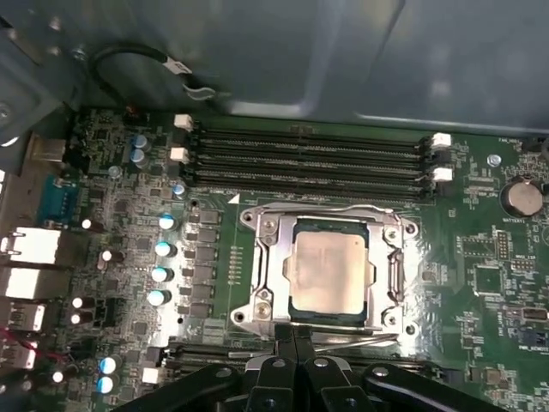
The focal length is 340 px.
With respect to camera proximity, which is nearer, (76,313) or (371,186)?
(76,313)

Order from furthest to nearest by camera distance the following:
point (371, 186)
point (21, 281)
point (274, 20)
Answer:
point (371, 186) > point (21, 281) > point (274, 20)

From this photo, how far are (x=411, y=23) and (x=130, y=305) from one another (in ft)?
0.624

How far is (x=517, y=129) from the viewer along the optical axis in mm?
203

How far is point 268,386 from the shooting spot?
97 mm

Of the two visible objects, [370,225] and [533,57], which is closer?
[533,57]

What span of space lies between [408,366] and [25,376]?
0.197m

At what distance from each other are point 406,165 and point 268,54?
10.2cm

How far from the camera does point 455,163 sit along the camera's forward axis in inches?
8.10

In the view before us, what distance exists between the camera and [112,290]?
0.619 ft

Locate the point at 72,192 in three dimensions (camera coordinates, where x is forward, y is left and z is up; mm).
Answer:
(198, 117, 10)

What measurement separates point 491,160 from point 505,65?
71 mm

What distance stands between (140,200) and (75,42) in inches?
3.35

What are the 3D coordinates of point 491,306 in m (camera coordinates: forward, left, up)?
(0.189, -0.123, -0.054)

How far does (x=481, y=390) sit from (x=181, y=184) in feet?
0.652

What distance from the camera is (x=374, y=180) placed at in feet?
0.656

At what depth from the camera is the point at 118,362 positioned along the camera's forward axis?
180mm

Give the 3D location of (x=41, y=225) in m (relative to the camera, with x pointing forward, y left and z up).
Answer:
(0.186, 0.127, -0.009)

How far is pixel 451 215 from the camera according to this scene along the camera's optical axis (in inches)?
7.84

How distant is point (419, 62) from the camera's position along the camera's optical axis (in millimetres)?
152

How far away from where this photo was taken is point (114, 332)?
0.184 meters

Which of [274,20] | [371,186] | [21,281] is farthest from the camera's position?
[371,186]

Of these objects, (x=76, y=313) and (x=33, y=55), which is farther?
(x=76, y=313)
